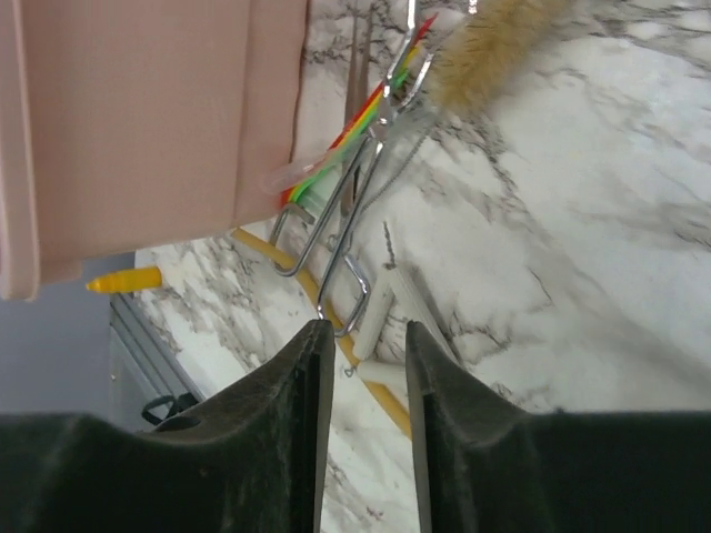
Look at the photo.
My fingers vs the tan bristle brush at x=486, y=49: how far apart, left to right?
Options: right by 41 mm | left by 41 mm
right by 41 mm
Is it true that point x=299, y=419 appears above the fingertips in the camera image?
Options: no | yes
no
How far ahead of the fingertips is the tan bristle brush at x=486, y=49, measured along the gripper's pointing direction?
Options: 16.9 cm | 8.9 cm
8.9 cm
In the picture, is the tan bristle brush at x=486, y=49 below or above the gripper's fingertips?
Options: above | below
above
